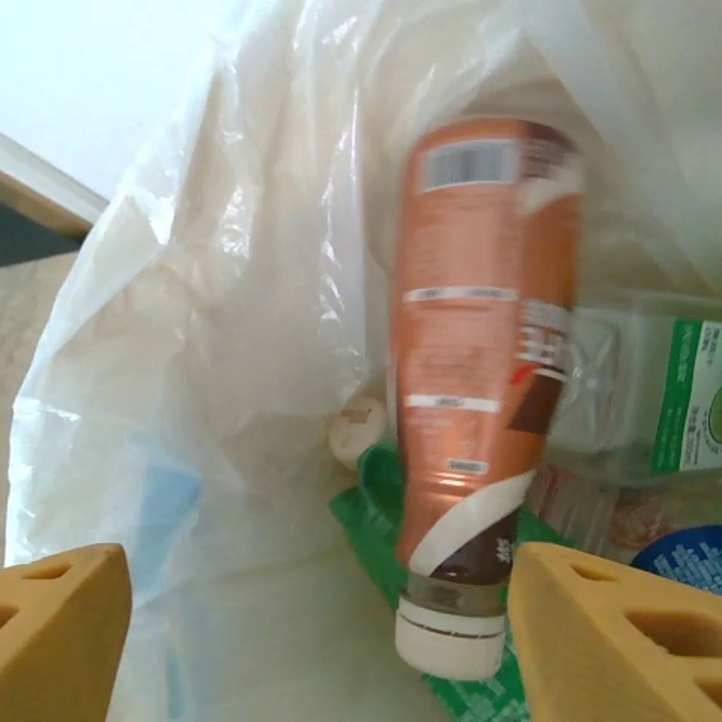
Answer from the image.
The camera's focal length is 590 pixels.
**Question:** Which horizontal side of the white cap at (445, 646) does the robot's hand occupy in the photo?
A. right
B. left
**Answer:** B

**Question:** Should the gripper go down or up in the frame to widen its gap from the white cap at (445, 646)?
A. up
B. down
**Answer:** A

